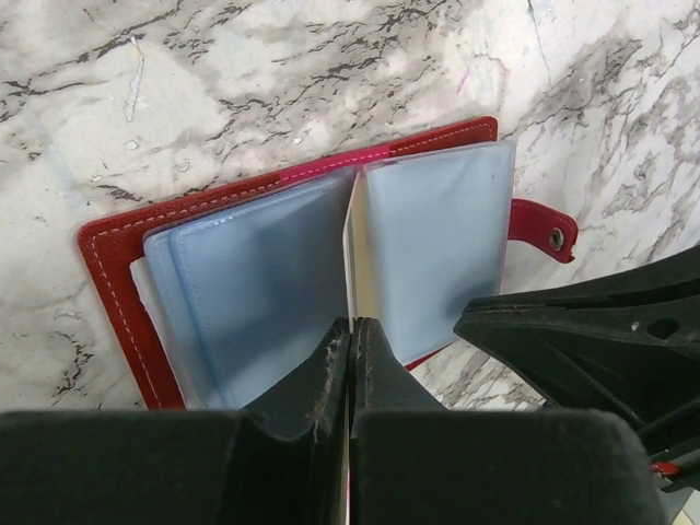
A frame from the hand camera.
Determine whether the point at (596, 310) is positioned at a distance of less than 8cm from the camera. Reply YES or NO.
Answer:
NO
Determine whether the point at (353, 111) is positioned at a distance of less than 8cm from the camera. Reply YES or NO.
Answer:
NO
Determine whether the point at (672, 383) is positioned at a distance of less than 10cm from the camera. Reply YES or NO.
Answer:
NO
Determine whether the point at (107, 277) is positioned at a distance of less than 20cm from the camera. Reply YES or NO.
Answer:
YES
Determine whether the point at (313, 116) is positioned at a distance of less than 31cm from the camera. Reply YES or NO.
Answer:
YES
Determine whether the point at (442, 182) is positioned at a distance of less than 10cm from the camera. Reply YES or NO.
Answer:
NO
